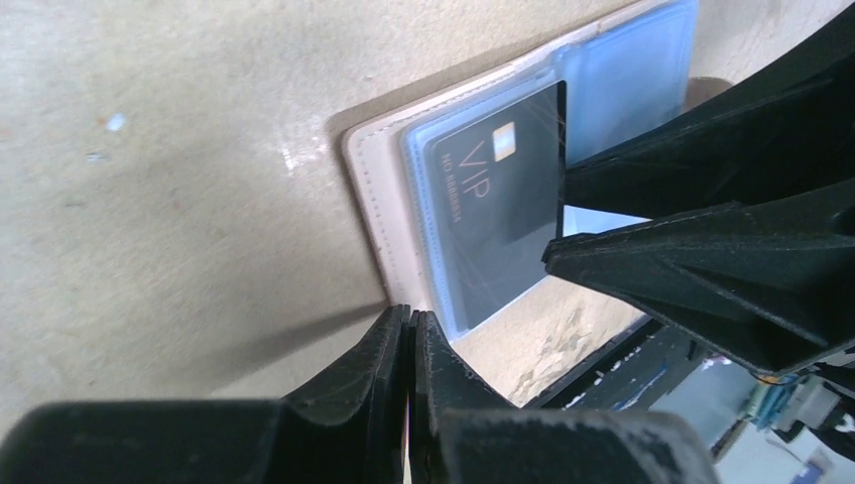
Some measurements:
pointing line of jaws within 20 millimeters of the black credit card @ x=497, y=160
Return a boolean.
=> false
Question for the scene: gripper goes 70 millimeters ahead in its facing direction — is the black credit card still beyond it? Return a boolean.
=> false
